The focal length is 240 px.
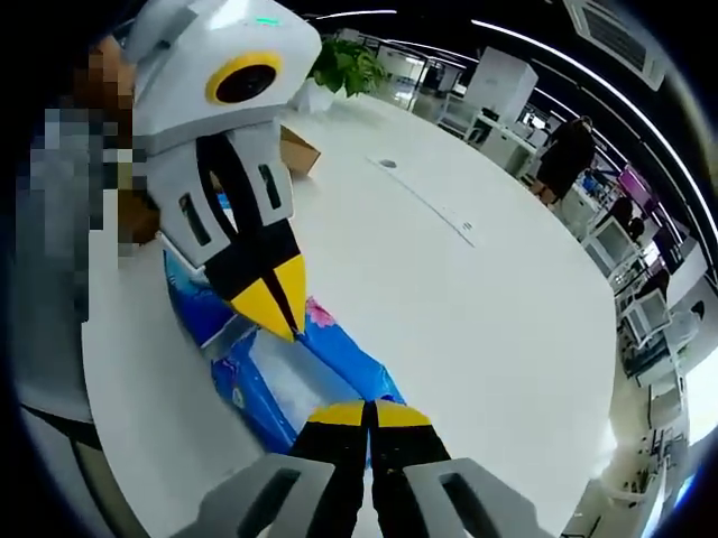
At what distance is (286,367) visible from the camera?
5.26 inches

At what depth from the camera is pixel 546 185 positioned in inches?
70.30

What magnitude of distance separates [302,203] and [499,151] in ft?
9.84

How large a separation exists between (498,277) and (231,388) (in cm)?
36.1

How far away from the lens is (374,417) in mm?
91

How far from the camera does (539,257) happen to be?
41.0cm

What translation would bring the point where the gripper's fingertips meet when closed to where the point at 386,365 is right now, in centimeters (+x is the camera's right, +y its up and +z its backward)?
(0.5, -1.6, -8.3)

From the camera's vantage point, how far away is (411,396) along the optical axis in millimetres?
198

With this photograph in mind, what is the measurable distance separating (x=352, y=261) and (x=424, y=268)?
0.09 meters

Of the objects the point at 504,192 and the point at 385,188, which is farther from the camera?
the point at 504,192

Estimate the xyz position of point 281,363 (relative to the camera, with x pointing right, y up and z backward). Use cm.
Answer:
(-5.4, -4.6, -13.4)

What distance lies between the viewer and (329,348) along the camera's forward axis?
13.7 cm

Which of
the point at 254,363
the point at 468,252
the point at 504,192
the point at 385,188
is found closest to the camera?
the point at 254,363

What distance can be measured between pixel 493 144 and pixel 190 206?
10.559ft

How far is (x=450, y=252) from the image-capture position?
32.6 cm

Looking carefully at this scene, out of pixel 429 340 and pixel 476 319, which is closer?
pixel 429 340

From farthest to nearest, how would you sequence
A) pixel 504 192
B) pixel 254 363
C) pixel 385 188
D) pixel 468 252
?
1. pixel 504 192
2. pixel 385 188
3. pixel 468 252
4. pixel 254 363

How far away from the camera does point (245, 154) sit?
94 mm

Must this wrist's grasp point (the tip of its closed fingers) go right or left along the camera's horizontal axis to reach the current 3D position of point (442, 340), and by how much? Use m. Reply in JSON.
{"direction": "right", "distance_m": 0.067}

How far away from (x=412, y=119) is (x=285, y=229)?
39.81 inches

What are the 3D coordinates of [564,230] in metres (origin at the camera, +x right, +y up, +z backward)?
(0.686, 0.205, -0.602)

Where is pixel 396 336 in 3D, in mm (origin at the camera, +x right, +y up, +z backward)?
(27, -48, -230)

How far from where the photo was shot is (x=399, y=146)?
541mm

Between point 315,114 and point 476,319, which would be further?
point 315,114

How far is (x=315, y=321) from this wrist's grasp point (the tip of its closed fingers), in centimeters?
6.2

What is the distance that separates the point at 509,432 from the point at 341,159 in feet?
1.69

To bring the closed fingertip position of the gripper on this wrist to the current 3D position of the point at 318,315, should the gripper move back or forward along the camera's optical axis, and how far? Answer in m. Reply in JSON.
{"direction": "forward", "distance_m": 0.027}
